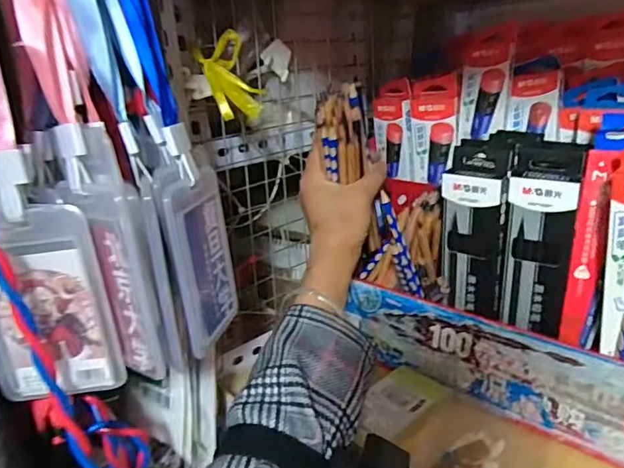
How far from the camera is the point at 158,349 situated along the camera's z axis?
27.7cm

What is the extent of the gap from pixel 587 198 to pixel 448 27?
0.41 metres

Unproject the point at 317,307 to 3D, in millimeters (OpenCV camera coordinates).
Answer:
(5, 56, 386)

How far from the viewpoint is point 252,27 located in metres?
0.47

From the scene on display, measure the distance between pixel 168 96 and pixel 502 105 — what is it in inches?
13.44

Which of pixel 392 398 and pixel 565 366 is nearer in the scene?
pixel 565 366

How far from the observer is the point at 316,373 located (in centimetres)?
33.6

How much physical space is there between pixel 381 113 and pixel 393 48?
0.14 metres

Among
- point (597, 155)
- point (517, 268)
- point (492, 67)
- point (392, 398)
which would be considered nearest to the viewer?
point (597, 155)

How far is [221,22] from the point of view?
452mm

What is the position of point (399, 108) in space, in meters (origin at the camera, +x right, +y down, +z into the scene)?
(0.096, -0.138, 0.554)

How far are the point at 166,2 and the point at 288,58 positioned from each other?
14.1 centimetres

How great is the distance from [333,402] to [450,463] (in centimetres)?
12.4

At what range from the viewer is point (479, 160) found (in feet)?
1.32

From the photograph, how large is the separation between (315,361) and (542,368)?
0.604 feet

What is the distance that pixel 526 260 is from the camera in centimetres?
39.6

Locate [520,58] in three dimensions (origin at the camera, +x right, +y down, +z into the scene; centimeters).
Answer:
(23.4, -19.7, 56.4)

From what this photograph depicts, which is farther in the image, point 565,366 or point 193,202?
point 565,366

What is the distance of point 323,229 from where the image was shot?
449mm

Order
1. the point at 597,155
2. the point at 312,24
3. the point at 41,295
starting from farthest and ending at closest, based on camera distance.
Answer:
the point at 312,24
the point at 597,155
the point at 41,295

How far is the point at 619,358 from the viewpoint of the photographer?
13.75 inches

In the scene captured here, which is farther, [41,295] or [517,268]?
[517,268]

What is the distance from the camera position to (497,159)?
0.40 metres
